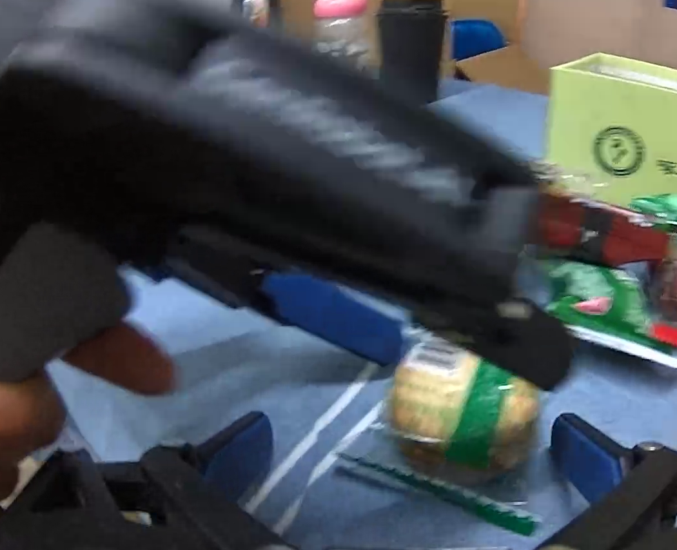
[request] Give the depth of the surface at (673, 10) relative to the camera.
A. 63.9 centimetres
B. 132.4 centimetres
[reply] A.
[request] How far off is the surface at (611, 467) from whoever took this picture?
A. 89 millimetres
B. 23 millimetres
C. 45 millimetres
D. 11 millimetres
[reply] A.
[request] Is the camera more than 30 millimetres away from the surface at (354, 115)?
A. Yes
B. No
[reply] A.
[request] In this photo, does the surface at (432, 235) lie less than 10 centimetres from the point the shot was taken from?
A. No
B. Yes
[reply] B.
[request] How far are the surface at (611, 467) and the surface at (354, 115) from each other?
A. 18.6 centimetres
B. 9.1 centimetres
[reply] B.
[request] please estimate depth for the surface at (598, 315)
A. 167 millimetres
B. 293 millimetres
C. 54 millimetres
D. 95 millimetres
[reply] A.
